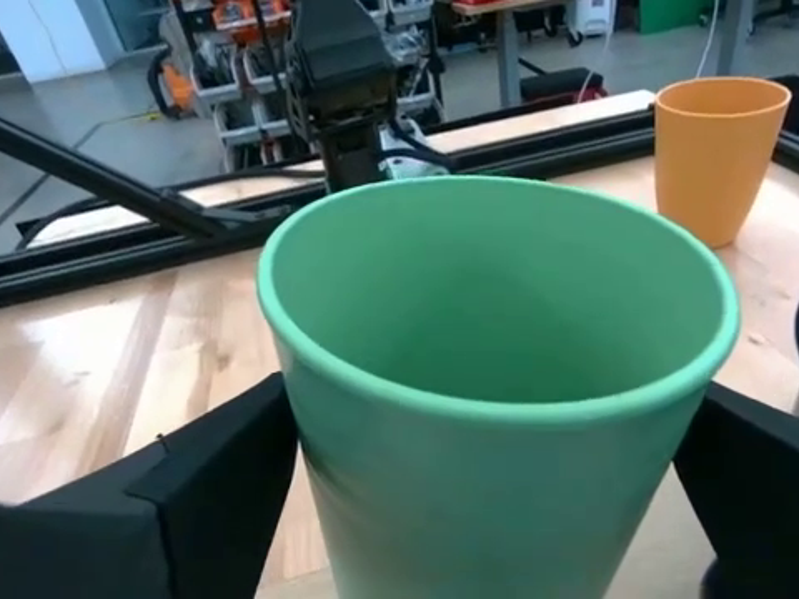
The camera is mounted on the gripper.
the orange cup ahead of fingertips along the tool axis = 251 mm
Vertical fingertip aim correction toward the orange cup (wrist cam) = Up
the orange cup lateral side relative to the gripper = Right
